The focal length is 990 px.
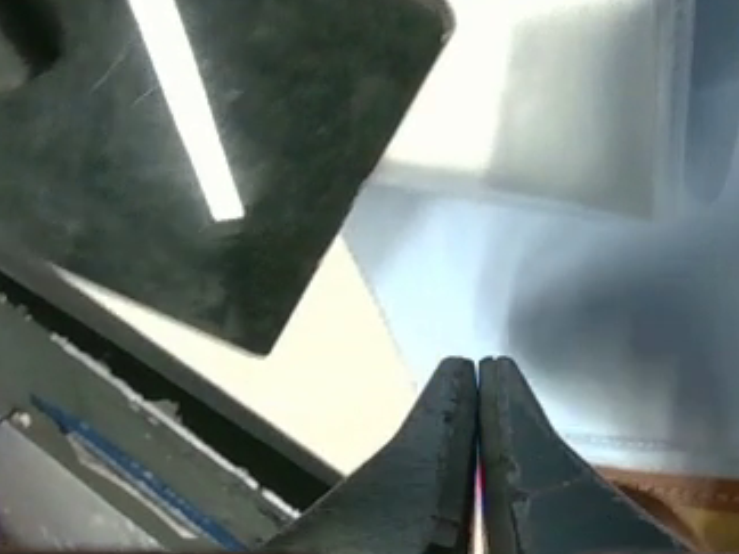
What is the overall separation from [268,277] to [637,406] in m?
0.055

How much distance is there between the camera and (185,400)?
0.325 m

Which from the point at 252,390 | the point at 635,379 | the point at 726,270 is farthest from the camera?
the point at 252,390

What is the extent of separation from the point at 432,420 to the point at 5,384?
351 mm

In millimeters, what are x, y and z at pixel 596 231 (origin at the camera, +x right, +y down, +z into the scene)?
(30, -6, 126)

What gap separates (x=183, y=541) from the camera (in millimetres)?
390

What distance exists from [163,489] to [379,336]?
0.652ft

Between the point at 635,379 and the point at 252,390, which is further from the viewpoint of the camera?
the point at 252,390

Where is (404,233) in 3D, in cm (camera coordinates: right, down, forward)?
(0.6, -0.7, 15.1)

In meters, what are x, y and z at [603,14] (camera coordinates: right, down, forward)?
(0.023, -0.026, 0.094)

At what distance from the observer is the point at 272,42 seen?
109 millimetres

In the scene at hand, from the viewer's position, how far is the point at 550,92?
0.103 meters

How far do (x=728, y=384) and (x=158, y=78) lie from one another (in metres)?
0.081

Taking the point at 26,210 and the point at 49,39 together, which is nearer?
the point at 49,39

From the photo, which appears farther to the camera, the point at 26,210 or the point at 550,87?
the point at 26,210

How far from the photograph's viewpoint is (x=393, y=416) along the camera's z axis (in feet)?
0.765

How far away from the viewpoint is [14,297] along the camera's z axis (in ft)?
1.203

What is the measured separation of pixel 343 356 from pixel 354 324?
0.015m

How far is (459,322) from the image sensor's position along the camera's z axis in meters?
0.155

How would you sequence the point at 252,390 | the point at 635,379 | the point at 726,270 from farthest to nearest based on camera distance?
the point at 252,390 > the point at 635,379 > the point at 726,270

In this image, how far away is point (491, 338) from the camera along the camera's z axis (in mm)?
152

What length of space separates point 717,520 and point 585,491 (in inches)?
2.52

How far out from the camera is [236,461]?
1.055 ft
